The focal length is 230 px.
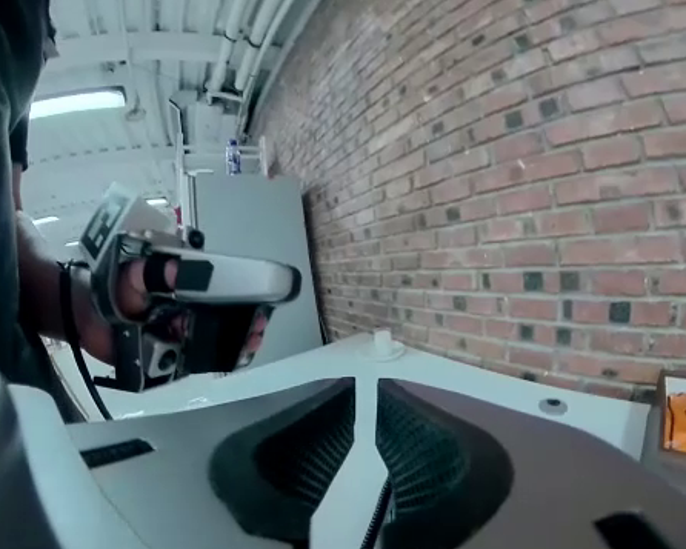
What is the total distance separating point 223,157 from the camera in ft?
4.774

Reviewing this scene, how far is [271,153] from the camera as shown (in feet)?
5.581

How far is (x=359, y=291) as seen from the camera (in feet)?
3.212

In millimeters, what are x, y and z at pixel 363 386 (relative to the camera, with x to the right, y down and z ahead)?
(49, 292, 567)

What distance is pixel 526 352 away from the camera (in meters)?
0.428

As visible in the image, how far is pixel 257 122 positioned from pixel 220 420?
2603 millimetres

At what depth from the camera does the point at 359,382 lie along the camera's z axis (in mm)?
590

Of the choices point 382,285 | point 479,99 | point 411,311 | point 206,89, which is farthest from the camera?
point 206,89

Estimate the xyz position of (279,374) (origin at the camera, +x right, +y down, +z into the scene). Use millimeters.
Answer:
(-205, 314, 696)

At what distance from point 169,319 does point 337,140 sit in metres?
0.988

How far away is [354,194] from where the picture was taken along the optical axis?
893mm

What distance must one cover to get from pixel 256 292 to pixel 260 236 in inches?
37.99

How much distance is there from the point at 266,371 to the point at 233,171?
90.5cm

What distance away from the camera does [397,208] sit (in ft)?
2.334

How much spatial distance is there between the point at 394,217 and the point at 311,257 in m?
0.695

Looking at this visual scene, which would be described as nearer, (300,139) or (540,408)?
(540,408)

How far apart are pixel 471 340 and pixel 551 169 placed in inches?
18.07

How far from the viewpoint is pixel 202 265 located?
13.1 cm

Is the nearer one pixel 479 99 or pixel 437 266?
pixel 479 99

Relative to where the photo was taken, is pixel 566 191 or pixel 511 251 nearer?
pixel 566 191

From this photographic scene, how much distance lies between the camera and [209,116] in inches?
72.83

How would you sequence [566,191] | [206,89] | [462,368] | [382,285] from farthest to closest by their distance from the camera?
[206,89], [382,285], [462,368], [566,191]

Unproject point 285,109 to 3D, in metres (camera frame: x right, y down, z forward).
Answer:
(-0.418, -1.116, 1.375)
